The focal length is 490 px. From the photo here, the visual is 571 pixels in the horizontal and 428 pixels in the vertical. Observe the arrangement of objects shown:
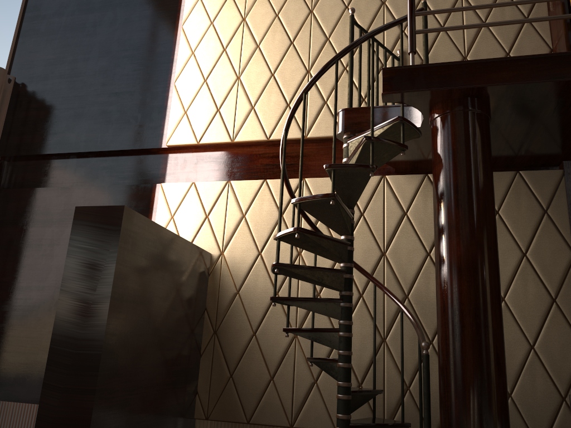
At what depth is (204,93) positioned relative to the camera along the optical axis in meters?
4.22

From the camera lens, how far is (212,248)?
3784 mm

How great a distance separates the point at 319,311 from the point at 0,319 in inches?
112

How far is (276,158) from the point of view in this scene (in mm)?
3986

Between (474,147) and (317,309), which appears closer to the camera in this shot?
(474,147)

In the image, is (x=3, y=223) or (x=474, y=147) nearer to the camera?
(x=474, y=147)

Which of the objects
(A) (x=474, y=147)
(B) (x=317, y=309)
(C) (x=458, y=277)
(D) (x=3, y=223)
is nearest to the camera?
(C) (x=458, y=277)

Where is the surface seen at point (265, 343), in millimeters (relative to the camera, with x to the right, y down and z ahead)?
(-143, 908, 3477)

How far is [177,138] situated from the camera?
4.15 m

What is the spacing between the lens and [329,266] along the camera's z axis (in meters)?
3.52

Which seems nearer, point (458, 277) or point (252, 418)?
point (458, 277)

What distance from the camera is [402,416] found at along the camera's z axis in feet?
9.50

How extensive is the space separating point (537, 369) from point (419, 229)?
1.12 m

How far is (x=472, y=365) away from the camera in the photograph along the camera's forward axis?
2266 mm

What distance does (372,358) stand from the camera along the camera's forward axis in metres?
3.28

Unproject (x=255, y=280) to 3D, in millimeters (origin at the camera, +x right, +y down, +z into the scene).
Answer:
(-219, 485, 3627)

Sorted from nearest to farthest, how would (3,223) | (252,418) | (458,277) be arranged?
(458,277)
(252,418)
(3,223)

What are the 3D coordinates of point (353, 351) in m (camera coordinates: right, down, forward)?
(0.46, 0.92, 3.32)

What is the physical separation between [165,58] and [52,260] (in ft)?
6.65

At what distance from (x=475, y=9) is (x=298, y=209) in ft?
4.84

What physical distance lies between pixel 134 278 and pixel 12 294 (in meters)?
2.05

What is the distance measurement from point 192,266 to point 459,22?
9.05 ft

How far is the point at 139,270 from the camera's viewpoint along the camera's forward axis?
278 cm
